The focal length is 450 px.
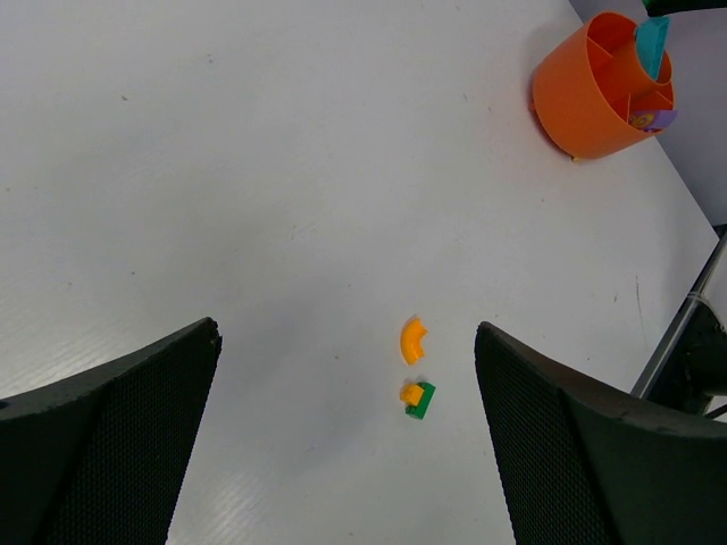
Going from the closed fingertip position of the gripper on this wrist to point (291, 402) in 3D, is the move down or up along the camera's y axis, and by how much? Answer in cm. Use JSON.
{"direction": "down", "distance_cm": 8.5}

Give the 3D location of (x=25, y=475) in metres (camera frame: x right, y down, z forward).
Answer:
(-0.051, 0.030, 0.066)

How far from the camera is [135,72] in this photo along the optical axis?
35.4 centimetres

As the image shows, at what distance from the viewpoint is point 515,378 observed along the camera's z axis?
0.109 metres

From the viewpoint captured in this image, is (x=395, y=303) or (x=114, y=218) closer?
(x=114, y=218)

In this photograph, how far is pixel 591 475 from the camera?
72mm

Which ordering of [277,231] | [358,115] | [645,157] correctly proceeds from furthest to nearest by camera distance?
[645,157] → [358,115] → [277,231]

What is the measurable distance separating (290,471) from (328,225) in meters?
0.208

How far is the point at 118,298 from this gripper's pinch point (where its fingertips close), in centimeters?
24.1

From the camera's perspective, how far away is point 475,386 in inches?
17.16

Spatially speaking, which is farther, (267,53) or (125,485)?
(267,53)

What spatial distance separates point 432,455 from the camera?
40.2 centimetres

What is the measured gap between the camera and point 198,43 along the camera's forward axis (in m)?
0.381

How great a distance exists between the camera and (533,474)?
0.317ft

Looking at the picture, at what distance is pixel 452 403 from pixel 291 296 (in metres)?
0.185

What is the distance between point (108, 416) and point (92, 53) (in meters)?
0.363

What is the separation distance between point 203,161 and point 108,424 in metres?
0.313

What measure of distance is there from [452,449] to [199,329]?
34.1 centimetres

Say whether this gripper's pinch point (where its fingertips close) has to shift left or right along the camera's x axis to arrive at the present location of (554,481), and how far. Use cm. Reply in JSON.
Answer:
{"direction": "right", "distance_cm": 4.4}

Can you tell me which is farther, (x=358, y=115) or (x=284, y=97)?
(x=358, y=115)

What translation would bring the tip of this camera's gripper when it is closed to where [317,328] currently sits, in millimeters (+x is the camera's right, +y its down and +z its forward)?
(-32, 28, 229)

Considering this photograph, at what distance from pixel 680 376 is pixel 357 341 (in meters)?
0.445

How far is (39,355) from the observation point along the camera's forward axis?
29.4cm

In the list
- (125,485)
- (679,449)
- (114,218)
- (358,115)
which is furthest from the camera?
(358,115)

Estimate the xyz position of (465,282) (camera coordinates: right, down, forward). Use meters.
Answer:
(0.105, 0.007, 0.454)

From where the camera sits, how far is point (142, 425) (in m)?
0.100

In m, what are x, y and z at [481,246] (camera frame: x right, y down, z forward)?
(0.126, -0.030, 0.471)
